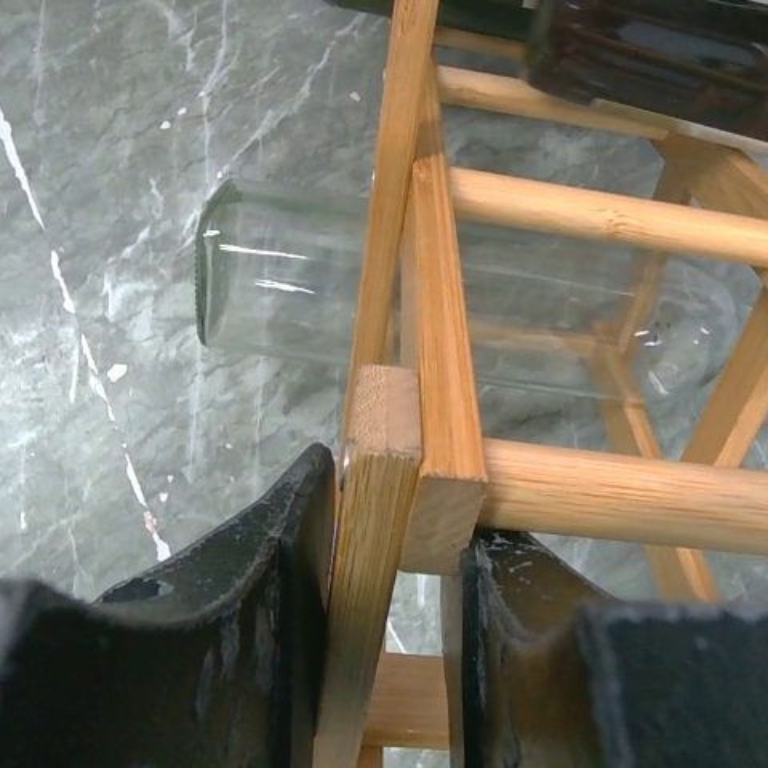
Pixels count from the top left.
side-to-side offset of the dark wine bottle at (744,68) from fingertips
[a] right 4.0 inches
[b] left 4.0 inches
[a]

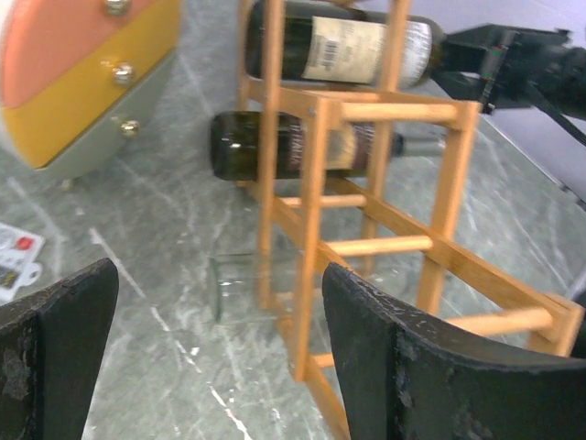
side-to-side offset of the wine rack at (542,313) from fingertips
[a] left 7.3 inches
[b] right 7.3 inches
[b]

